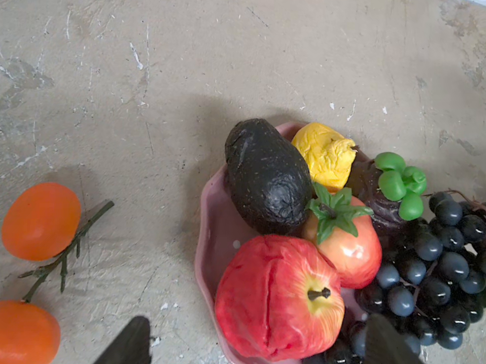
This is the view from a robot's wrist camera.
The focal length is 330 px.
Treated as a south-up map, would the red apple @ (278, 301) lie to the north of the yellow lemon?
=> Yes
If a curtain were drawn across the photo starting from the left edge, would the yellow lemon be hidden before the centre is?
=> No
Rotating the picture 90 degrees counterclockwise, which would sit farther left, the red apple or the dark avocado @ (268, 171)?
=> The dark avocado
